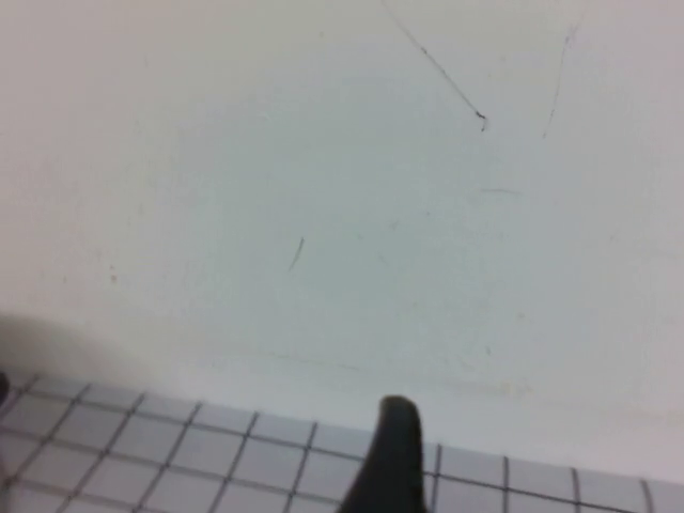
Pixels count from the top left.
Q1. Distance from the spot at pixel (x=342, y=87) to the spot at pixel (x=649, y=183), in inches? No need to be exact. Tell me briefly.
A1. Around 7 inches.

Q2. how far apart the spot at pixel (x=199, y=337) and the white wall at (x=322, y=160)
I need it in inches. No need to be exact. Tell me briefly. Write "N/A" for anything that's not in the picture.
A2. It comes to 8 inches.

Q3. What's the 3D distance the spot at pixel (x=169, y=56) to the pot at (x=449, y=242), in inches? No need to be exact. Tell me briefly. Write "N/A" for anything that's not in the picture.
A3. N/A

